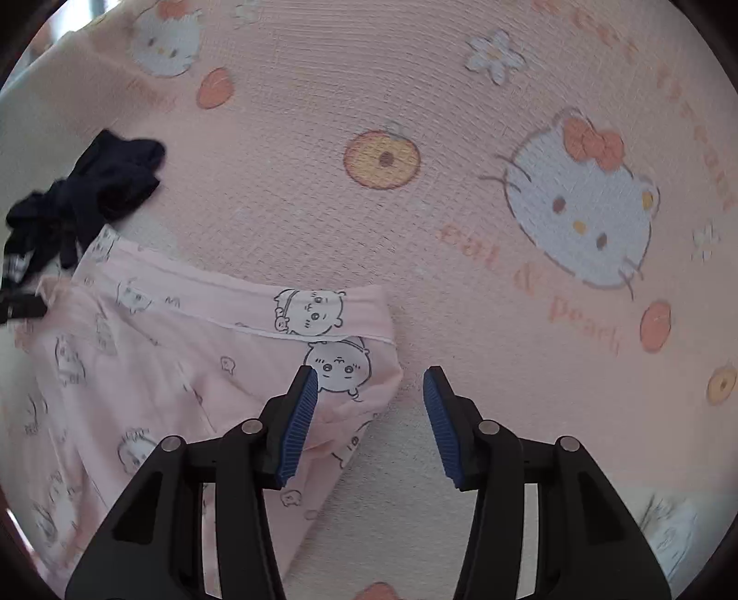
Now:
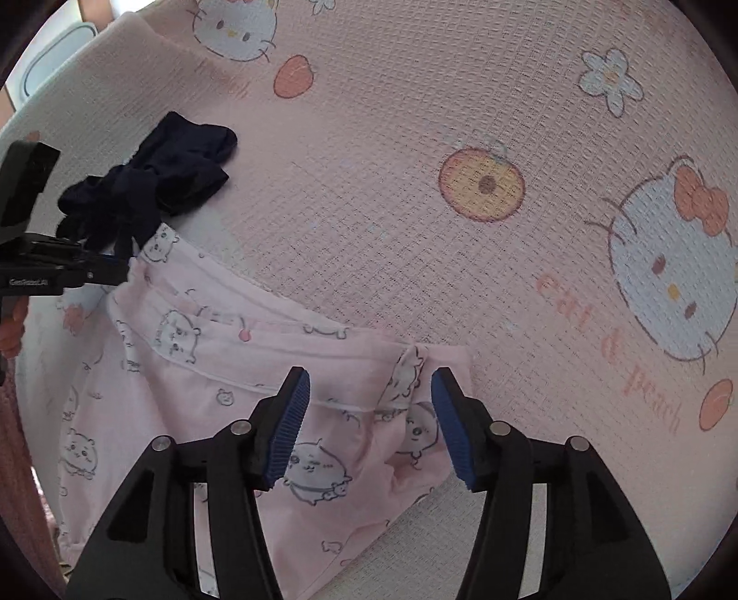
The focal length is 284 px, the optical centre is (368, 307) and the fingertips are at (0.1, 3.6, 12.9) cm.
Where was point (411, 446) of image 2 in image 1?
[346, 384]
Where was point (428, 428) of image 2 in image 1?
[358, 364]
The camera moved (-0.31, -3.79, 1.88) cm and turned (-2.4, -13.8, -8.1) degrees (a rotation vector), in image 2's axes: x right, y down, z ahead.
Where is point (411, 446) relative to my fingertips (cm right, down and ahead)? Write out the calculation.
Match in image 1: (346, 384)
Lens distortion: too large to triangulate
Depth: about 13.7 cm
Right of the camera: about 2.3 cm
Down from the camera: about 7.4 cm
Offset = (right, down, depth) - fingertips = (2.3, 7.4, 13.7) - (0.1, 3.6, 12.9) = (2.2, 3.8, 0.8) cm
Is that point where the fingertips would close? no
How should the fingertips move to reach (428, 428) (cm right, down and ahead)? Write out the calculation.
Match in image 1: (358, 364)
Lens distortion: too large to triangulate
Depth: about 14.0 cm
Right of the camera: about 3.2 cm
Down from the camera: about 6.5 cm
Offset = (right, down, depth) - fingertips = (3.2, 6.5, 14.0) - (0.1, 3.6, 12.9) = (3.1, 2.9, 1.1) cm
Is that point where the fingertips would close? no
